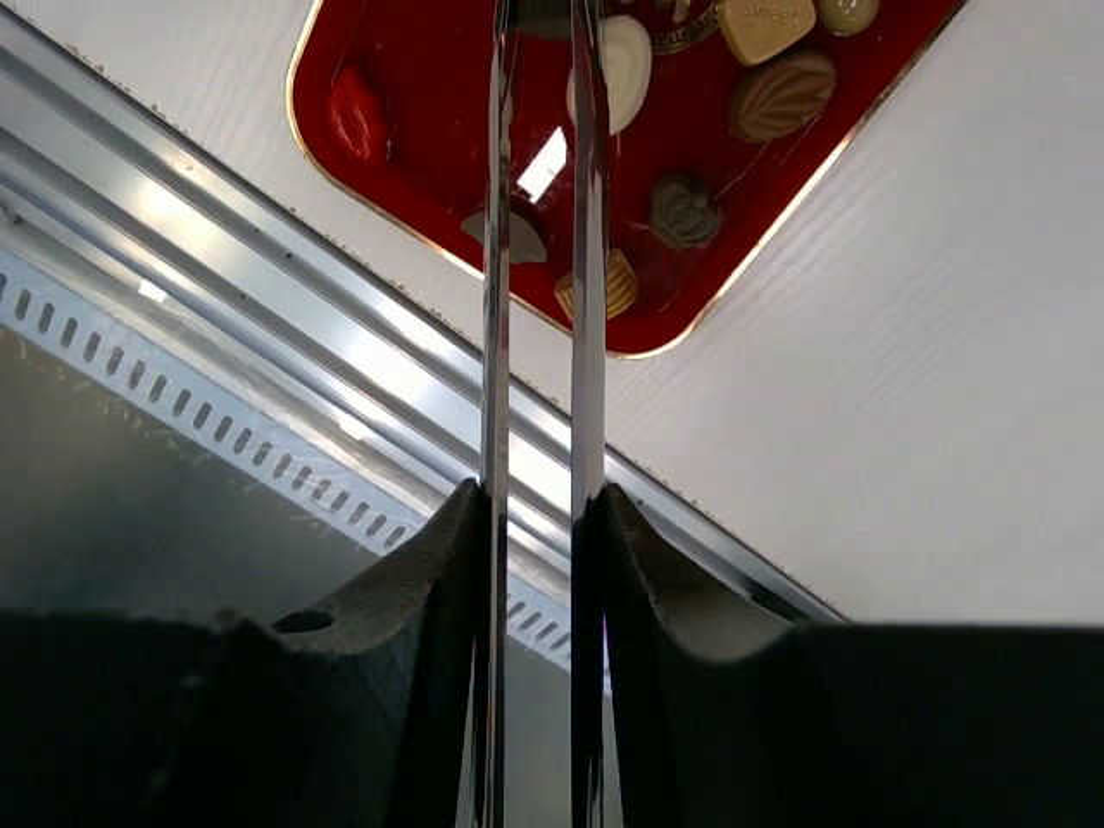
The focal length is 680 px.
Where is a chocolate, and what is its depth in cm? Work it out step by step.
Location: (777, 102)
Opposite edges: (764, 66), (798, 130)
Apparent size = √((798 - 764)² + (130 - 66)²) = 72 px
Physical size ≈ 2.3 cm
Depth = focal length × physical size / apparent size = 680 × 2.3 / 72 = 21.7 cm
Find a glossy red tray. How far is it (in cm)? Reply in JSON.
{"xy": [423, 52], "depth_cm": 23.2}
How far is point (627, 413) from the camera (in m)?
0.300
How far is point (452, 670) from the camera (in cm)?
8.0
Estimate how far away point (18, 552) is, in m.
0.377
